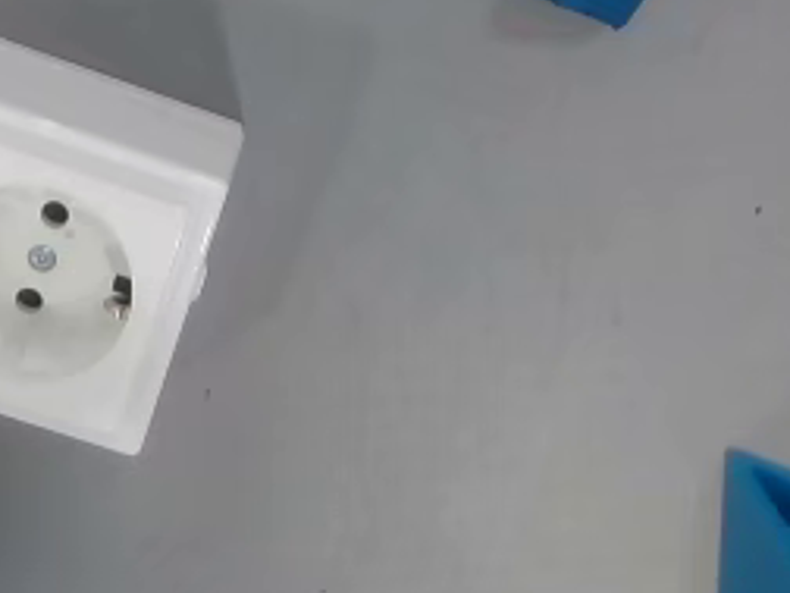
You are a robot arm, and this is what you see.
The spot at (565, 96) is 0 cm above the tabletop.
